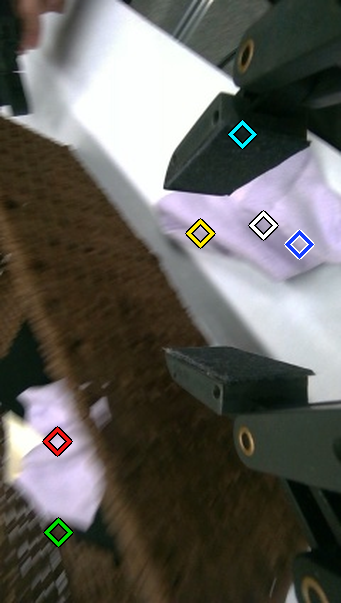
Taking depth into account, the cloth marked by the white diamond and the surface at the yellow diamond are 4.5 cm apart.
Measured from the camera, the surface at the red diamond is 25.4 cm away.
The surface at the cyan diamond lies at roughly 7.1 cm from the camera.
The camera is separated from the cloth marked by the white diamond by 18.7 cm.
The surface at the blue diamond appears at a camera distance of 17.3 cm.
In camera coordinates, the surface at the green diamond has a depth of 28.8 cm.
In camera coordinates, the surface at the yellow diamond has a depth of 21.4 cm.
